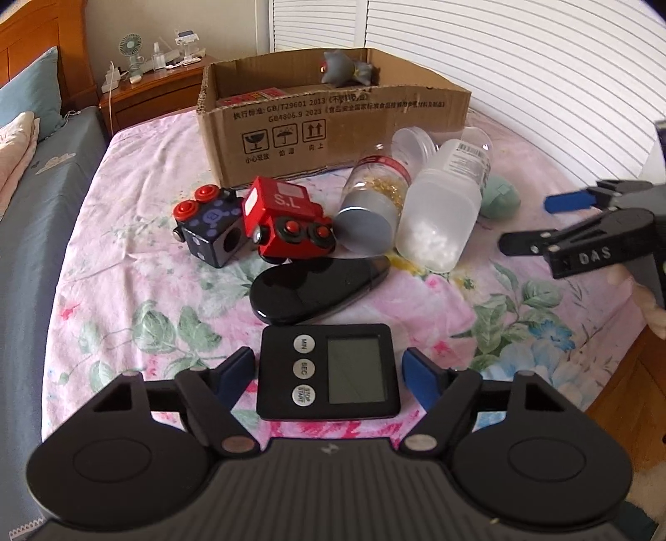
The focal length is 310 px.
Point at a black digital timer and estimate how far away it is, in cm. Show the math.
Position in the image: (317, 373)
Endpoints: (259, 373), (396, 371)
Span in pixels = √((396 - 259)² + (373 - 371)²) = 137 px
Actual span ≈ 6.7 cm
Depth = focal length × actual span / span in pixels = 310 × 6.7 / 137 = 15.2 cm
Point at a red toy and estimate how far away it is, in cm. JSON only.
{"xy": [287, 226], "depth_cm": 16.7}
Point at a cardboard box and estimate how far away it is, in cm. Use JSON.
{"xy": [320, 126], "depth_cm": 22.9}
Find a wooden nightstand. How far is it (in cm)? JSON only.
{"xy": [165, 90], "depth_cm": 82.3}
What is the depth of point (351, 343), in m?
0.15
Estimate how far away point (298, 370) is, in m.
0.14
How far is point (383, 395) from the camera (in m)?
0.14
